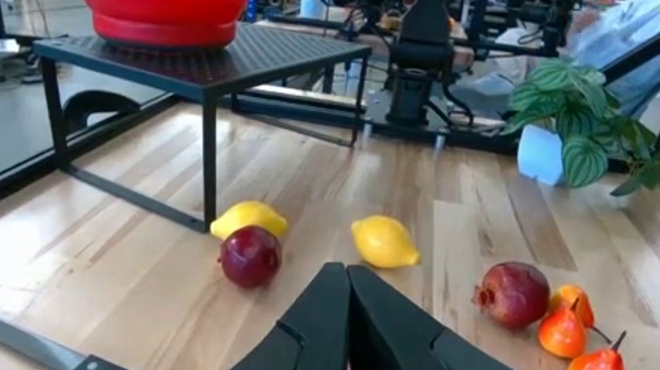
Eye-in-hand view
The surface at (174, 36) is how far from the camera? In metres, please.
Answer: 0.452 m
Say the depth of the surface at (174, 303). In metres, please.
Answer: 0.346 m
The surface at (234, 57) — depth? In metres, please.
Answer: 0.483 m
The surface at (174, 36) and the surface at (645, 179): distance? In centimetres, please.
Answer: 58.3 cm
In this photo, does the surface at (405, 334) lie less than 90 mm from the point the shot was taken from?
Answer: yes
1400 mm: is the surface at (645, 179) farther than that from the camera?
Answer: no
